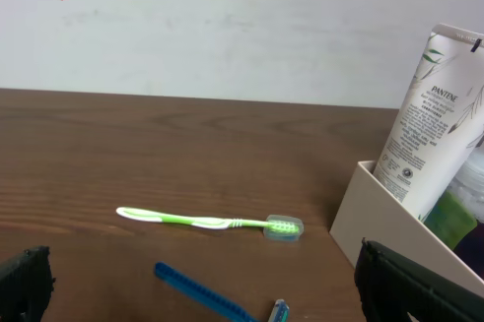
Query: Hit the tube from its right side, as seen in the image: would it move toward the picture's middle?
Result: Yes
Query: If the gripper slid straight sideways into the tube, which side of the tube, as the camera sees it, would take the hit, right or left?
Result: Left
